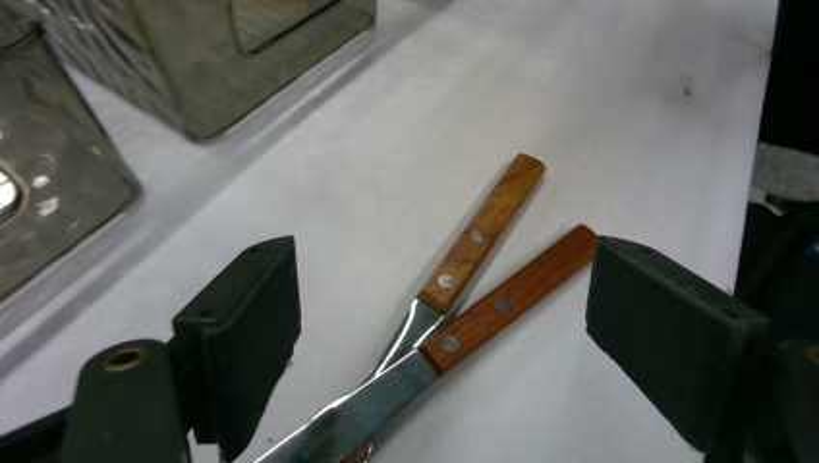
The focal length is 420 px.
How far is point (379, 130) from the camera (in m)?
0.22
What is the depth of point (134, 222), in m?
0.18
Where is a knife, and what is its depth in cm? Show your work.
Location: (356, 415)
Edges: (422, 342), (444, 374)
Apparent span = √((444 - 422)² + (374 - 342)²) = 39 px
True span ≈ 1.3 cm
Distance from the camera = focal length · true span / apparent span = 420 · 1.3 / 39 = 14.0 cm
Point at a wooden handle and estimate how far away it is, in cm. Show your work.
Location: (510, 299)
Edges: (501, 283), (522, 311)
Apparent span = √((522 - 501)² + (311 - 283)²) = 35 px
True span ≈ 1.3 cm
Distance from the camera = focal length · true span / apparent span = 420 · 1.3 / 35 = 15.6 cm
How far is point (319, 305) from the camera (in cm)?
16.5
